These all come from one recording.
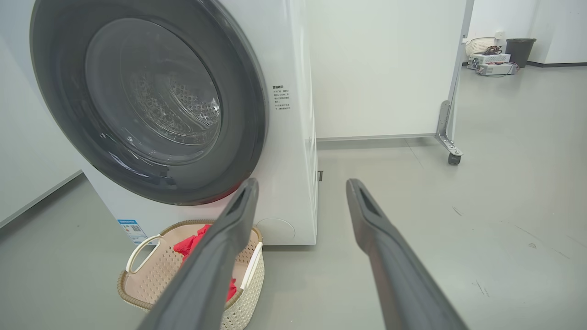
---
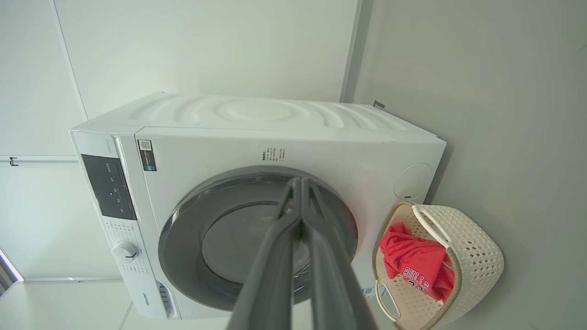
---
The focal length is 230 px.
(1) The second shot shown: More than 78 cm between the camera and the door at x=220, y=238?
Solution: No.
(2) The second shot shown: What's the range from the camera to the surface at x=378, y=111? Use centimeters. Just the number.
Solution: 80.5
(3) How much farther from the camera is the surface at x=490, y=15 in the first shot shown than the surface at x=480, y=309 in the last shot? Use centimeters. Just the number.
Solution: 172.2
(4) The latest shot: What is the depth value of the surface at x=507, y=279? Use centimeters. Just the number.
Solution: 39.5
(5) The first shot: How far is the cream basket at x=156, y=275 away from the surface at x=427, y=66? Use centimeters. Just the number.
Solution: 116.1
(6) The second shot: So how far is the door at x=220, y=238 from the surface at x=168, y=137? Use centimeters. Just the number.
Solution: 26.3
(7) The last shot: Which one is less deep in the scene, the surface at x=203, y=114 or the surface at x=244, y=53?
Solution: surface at x=203, y=114
